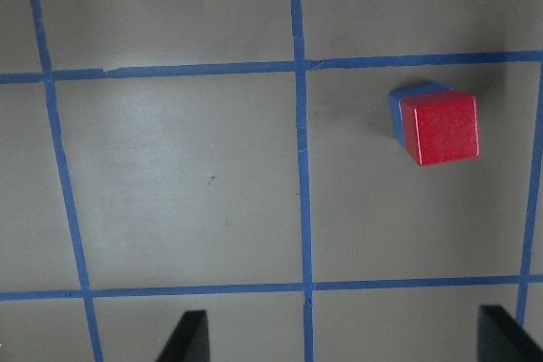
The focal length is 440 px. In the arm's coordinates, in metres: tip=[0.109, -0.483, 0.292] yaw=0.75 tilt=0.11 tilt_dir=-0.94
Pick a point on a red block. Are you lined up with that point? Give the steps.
Red block: at (440, 119)
Going straight down, the gripper lands at: (323, 157)
Offset right in the picture ~ 0.089 m
Offset up in the picture ~ 0.048 m
Picture right, in the arm's axes = (cos(yaw), sin(yaw)) = (cos(0.75), sin(0.75)) = (0.732, 0.682)
Picture up, in the arm's axes = (-sin(yaw), cos(yaw)) = (-0.682, 0.732)
Move = offset right * picture right + offset up * picture up = 0.089 * (0.732, 0.682) + 0.048 * (-0.682, 0.732) = (0.032, 0.096) m
Goal = tip + move = (0.109, -0.483) + (0.032, 0.096) = (0.141, -0.387) m
Distance to move = sqrt(0.032**2 + 0.096**2) = 0.101 m
Lined up (within 0.02 m)? 0.101 >= 0.02, so no
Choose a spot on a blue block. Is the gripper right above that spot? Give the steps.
Blue block: at (427, 88)
Going straight down, the gripper lands at: (323, 157)
Offset right in the picture ~ 0.096 m
Offset up in the picture ~ 0.069 m
Picture right, in the arm's axes = (cos(yaw), sin(yaw)) = (cos(0.75), sin(0.75)) = (0.732, 0.682)
Picture up, in the arm's axes = (-sin(yaw), cos(yaw)) = (-0.682, 0.732)
Move = offset right * picture right + offset up * picture up = 0.096 * (0.732, 0.682) + 0.069 * (-0.682, 0.732) = (0.023, 0.116) m
Goal = tip + move = (0.109, -0.483) + (0.023, 0.116) = (0.132, -0.367) m
Distance to move = sqrt(0.023**2 + 0.116**2) = 0.118 m
Lined up (within 0.02 m)? 0.118 >= 0.02, so no
